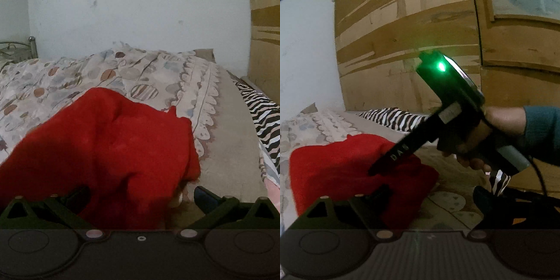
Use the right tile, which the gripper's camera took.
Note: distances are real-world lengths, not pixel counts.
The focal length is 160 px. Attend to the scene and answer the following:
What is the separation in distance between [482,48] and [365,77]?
0.889m

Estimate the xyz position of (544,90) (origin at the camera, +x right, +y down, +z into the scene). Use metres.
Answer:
(0.504, -0.214, 0.484)

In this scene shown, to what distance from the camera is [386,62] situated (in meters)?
0.948

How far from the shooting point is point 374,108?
47.72 inches

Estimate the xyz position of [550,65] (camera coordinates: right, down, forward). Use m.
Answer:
(0.512, -0.314, 0.423)

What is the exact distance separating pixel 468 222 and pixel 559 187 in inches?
29.56

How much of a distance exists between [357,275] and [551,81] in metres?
0.743

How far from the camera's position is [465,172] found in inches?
10.23

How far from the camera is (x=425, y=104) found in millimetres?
902

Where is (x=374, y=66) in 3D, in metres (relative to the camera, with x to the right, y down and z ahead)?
(-0.335, -0.531, 1.025)

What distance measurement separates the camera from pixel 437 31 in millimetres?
668

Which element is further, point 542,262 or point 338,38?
point 338,38

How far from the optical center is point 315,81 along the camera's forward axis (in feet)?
3.873

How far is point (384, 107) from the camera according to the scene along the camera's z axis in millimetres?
1127

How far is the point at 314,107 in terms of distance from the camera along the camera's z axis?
106.3cm

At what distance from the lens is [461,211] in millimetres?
182

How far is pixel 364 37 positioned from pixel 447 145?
1190 mm

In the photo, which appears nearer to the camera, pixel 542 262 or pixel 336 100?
pixel 542 262

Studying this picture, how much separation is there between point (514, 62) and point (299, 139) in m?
0.898

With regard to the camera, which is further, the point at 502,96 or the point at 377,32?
the point at 377,32

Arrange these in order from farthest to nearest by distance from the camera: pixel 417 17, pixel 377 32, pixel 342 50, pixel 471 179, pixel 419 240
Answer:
pixel 342 50, pixel 377 32, pixel 417 17, pixel 471 179, pixel 419 240

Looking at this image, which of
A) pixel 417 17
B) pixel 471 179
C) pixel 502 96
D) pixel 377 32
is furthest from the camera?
pixel 377 32

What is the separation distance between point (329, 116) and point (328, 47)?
1.090 m
